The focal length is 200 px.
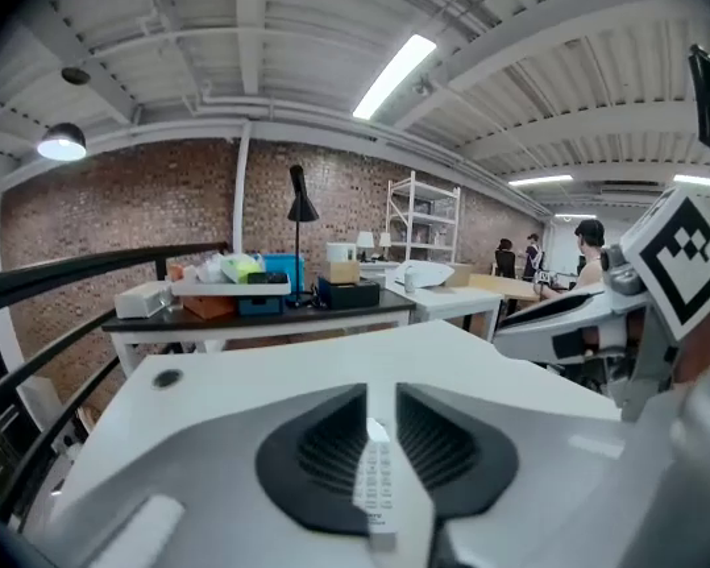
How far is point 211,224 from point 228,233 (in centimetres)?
25.7

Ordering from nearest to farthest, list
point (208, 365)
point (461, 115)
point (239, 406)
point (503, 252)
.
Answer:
point (239, 406) < point (208, 365) < point (461, 115) < point (503, 252)

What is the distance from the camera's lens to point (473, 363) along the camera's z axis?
0.362 m

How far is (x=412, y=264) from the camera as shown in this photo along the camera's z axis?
4.323ft

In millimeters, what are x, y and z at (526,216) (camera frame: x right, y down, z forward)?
(4862, -1977, 4388)

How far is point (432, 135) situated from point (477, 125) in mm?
757

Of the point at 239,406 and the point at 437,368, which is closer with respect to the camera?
the point at 239,406

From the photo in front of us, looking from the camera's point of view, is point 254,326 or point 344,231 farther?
point 344,231

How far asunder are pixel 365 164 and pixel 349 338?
295.8 centimetres

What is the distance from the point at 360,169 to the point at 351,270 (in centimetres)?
256.1

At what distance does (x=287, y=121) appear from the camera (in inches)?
86.68

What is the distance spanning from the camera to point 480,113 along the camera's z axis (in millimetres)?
1609

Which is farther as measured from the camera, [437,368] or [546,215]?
[546,215]

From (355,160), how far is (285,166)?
0.996 metres

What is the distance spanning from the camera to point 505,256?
2592 mm

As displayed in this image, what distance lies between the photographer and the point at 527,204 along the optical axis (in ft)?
13.114

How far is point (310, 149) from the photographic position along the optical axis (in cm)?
243.5

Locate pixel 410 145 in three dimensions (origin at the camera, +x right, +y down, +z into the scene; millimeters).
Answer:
(801, -2116, 2608)

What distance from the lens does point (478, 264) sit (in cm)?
394.8

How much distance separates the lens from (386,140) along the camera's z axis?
2.521 metres

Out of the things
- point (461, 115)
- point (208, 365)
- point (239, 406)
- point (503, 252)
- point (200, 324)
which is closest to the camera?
point (239, 406)

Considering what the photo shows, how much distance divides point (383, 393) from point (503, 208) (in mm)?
5532

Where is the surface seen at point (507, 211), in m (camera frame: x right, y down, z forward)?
(3.816, -1.869, 4.045)
